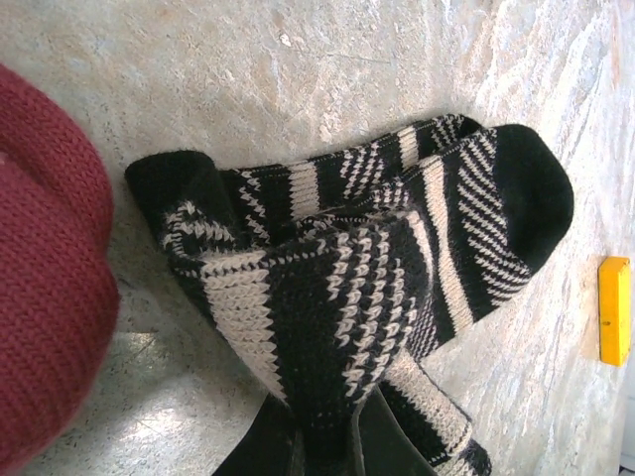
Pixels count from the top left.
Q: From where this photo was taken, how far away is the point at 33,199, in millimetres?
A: Somewhere near 60 mm.
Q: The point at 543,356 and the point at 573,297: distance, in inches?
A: I get 2.4 in.
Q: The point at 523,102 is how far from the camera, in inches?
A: Somewhere near 8.3 in.
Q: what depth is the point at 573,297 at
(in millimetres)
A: It's 287 mm away.
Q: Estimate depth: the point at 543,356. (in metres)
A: The depth is 0.257 m.
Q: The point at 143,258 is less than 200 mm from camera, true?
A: Yep.
